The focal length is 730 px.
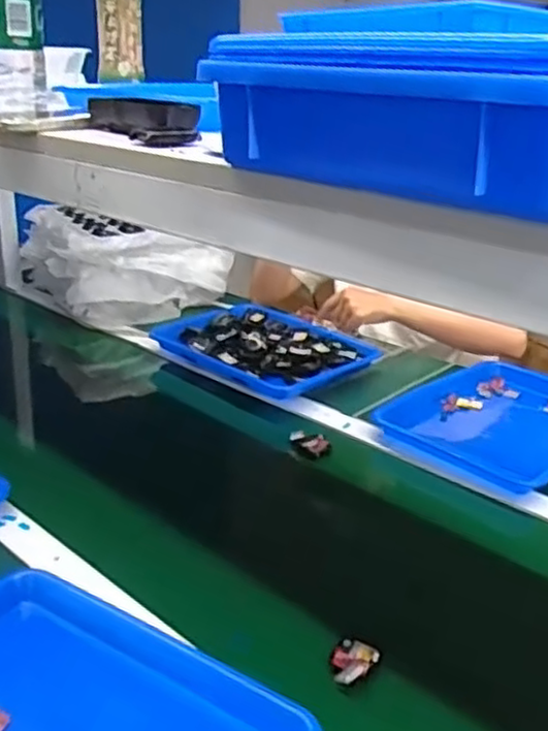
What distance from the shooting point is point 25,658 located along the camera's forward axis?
62.8 cm

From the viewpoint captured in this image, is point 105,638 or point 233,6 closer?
point 105,638

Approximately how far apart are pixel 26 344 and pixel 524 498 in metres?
1.082

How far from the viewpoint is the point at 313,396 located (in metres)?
1.060

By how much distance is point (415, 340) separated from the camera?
1332 mm

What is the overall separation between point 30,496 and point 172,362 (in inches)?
14.50

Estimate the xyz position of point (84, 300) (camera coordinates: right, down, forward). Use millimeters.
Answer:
(-331, -114, 1271)

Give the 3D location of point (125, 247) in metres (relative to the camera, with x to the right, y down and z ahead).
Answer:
(-0.262, -0.209, 1.276)

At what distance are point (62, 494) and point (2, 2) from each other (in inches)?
20.66

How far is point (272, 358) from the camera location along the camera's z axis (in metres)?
1.088

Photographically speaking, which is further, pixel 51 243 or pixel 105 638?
pixel 51 243

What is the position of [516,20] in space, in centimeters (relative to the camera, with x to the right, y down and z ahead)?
(12.9, -18.3, 37.4)

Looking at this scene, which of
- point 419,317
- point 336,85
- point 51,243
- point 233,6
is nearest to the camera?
point 336,85

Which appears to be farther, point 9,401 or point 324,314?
point 9,401

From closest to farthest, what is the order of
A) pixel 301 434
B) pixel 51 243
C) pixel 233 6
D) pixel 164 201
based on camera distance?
pixel 164 201 < pixel 301 434 < pixel 51 243 < pixel 233 6

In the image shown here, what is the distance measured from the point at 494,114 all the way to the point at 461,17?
3.56 inches

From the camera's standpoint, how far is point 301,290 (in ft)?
4.638

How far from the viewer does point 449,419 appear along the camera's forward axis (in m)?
1.007

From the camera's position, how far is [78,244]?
1247 mm

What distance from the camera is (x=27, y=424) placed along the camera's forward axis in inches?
63.15

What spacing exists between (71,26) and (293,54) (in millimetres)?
1510

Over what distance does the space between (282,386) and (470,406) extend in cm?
26.8

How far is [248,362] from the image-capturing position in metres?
1.085
